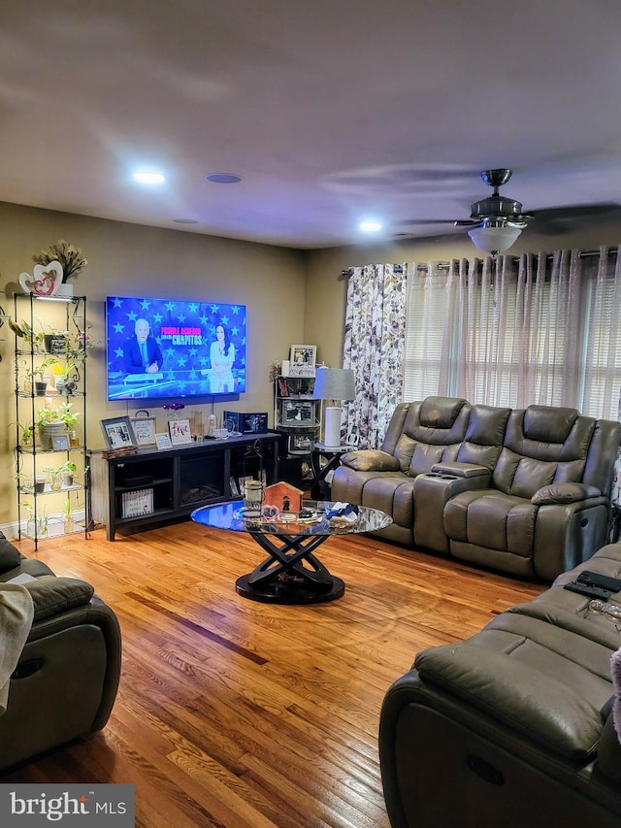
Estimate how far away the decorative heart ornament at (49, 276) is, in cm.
451.6
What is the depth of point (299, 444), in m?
6.441
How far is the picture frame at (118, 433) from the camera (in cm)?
503.1
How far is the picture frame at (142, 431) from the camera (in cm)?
531.2
